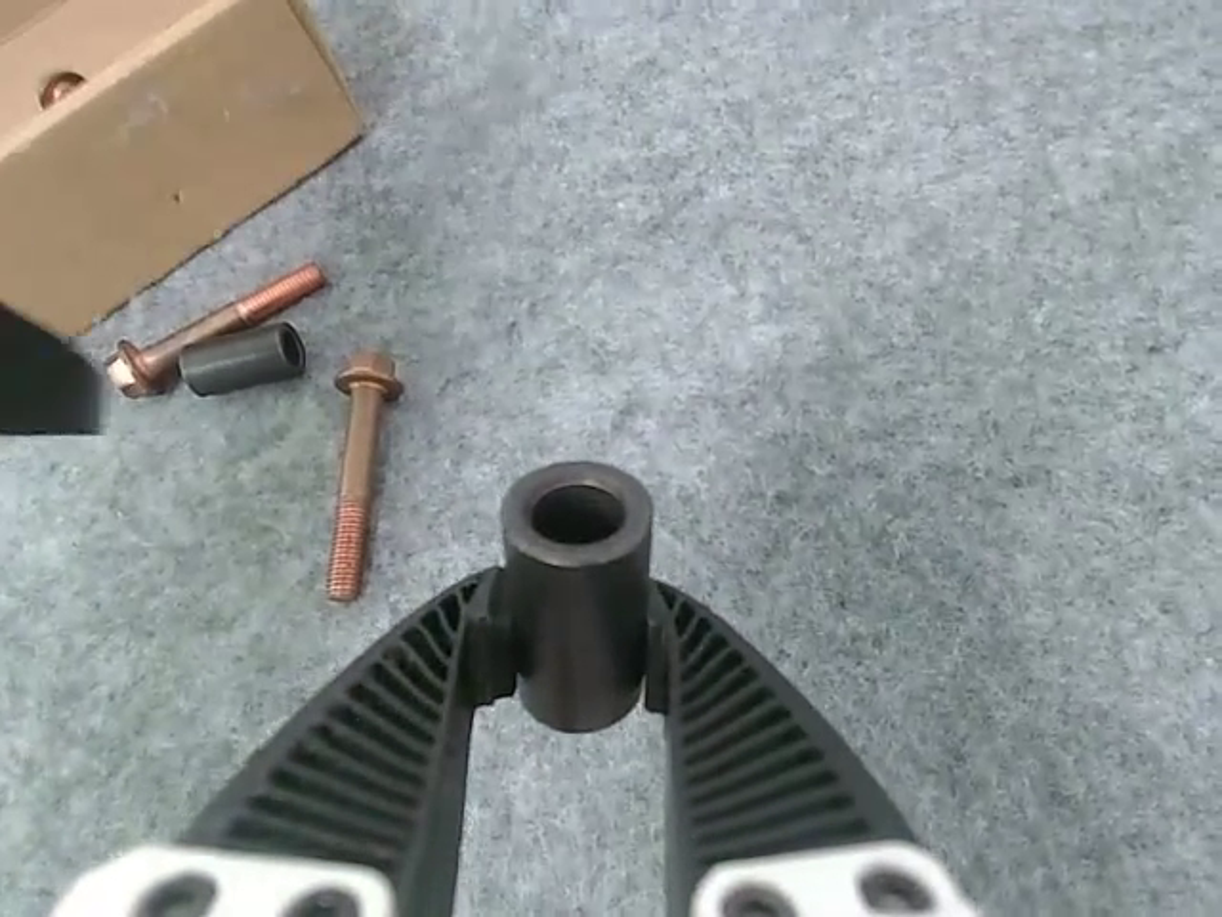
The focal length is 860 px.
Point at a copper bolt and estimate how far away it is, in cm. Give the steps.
Pixel: (371, 383)
Endpoints: (360, 592), (369, 351)
Size in pixels = √((369 - 360)² + (592 - 351)²) = 241 px
Actual size ≈ 7.3 cm
Depth = focal length · actual size / size in pixels = 860 · 7.3 / 241 = 26.0 cm
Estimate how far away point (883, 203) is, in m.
0.272
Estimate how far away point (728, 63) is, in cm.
30.7
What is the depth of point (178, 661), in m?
0.251
